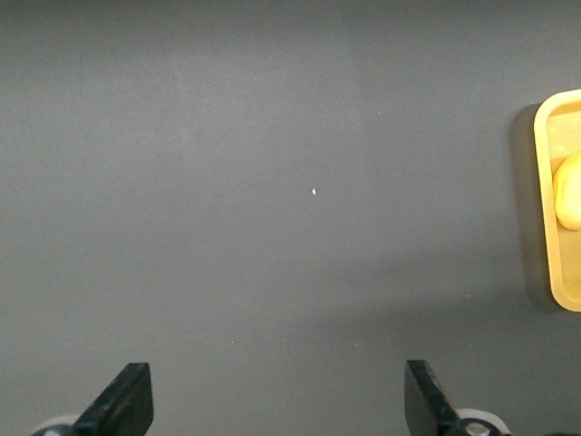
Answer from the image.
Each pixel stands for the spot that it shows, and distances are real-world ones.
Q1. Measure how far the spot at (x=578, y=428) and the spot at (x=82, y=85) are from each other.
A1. Approximately 0.77 m.

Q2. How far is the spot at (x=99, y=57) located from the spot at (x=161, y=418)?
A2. They're about 0.46 m apart.

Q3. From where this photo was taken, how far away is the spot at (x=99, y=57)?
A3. The depth is 0.53 m.

